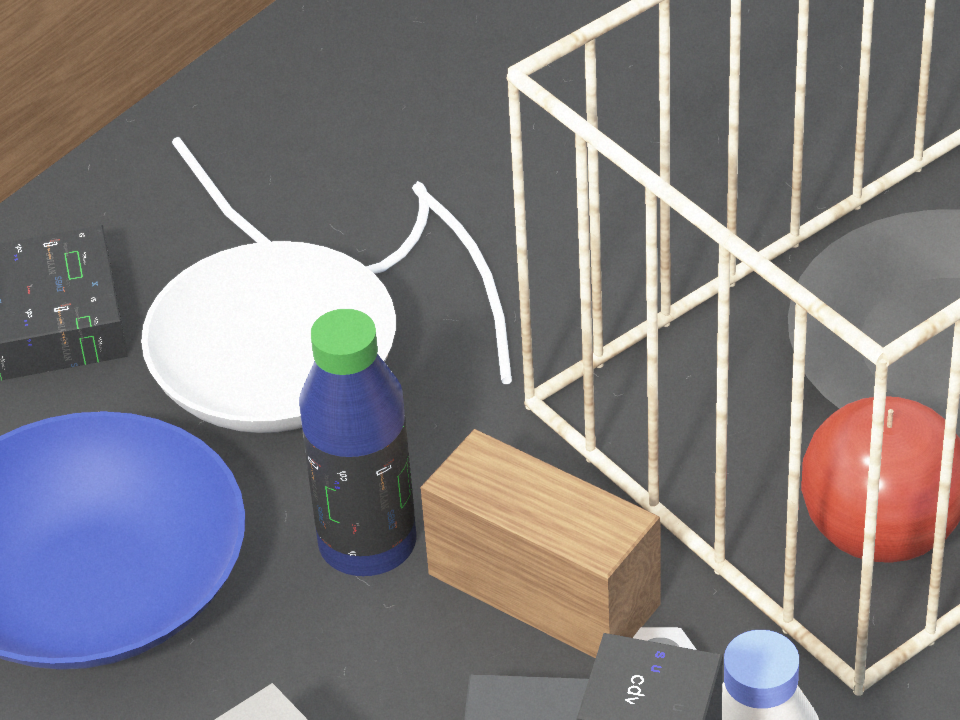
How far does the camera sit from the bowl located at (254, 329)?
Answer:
1.52m
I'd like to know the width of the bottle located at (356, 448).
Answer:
0.05m
